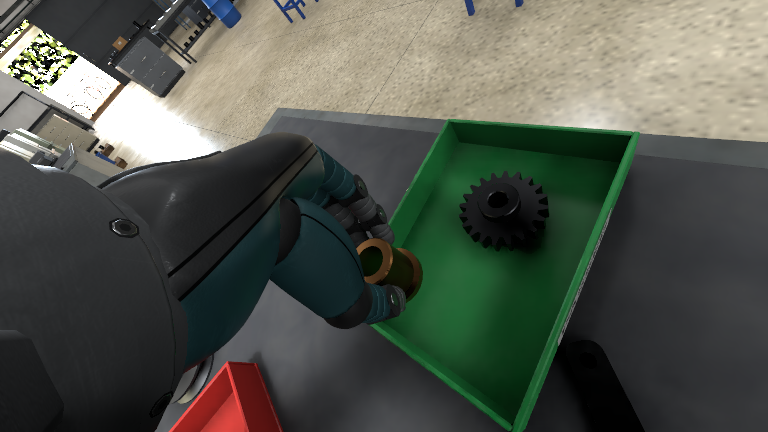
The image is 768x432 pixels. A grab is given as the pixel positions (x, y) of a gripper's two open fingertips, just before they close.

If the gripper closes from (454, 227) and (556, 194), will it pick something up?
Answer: Yes

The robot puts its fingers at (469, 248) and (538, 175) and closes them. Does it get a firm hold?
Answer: Yes

